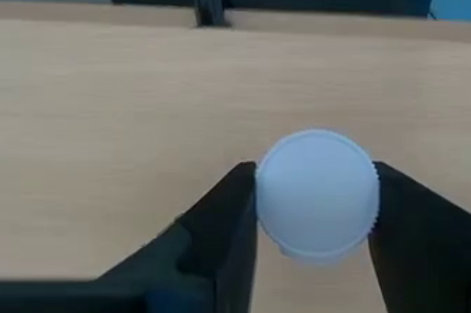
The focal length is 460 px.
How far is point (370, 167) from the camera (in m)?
0.10
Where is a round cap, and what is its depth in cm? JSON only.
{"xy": [317, 178], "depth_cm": 9.6}
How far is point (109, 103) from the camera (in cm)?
15.7
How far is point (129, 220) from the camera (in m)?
0.15
